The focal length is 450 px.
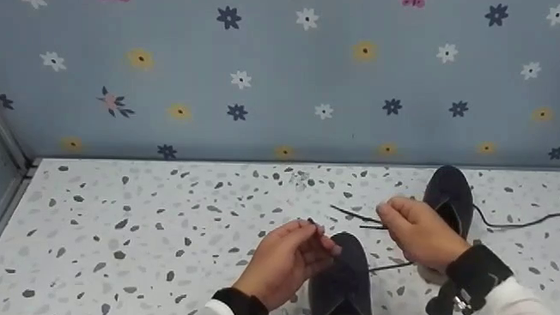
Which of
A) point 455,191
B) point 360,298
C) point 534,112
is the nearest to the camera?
point 360,298

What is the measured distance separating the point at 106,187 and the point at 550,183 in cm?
88.7

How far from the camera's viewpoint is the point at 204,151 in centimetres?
96.3

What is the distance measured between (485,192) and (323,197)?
32.9cm

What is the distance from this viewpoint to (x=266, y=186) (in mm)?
891

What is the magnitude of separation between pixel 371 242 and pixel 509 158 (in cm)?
40.4

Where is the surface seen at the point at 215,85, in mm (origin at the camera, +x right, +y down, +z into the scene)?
(-112, -128, 858)

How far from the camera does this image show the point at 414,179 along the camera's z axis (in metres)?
0.895

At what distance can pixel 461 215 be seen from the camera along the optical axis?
2.401 ft

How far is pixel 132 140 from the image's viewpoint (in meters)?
0.956

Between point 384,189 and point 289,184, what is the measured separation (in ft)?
0.615

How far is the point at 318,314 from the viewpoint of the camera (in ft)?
2.042

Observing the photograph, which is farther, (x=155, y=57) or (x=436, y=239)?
(x=155, y=57)

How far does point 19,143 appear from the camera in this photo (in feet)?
3.142

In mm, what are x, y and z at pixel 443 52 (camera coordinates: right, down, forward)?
(287, -185, 785)

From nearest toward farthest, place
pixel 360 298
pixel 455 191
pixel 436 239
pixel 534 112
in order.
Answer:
pixel 436 239
pixel 360 298
pixel 455 191
pixel 534 112

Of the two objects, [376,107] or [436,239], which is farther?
[376,107]

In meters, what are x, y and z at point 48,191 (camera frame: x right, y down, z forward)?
(-0.418, 0.065, 0.893)

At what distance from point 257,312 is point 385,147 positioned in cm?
51.6

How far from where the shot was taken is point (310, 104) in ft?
2.857

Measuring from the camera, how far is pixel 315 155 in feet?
3.113

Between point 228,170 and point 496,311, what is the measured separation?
1.949 feet
